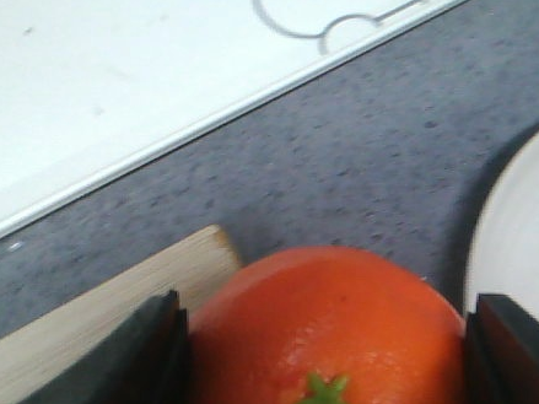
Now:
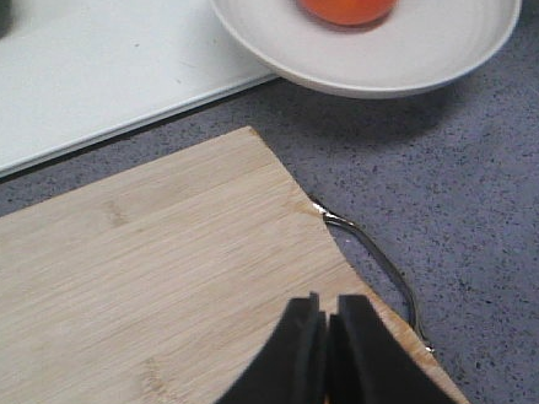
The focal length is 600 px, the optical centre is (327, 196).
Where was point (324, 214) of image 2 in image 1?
hidden
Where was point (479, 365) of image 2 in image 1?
out of view
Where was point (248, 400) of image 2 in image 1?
on the gripper
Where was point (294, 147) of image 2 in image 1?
[291, 240]
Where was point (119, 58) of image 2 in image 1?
out of view
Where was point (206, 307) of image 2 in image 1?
out of view
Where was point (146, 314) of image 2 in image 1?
out of view
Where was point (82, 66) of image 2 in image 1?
out of view
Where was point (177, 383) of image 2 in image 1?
out of view
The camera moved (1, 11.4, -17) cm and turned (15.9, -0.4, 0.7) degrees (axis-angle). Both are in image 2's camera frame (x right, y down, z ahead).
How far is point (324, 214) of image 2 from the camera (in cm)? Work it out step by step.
In image 1: hidden, so can't triangulate
Depth ≈ 35.5 cm
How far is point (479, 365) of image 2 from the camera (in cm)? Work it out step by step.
In image 1: out of view, so can't triangulate
Depth ≈ 31.1 cm
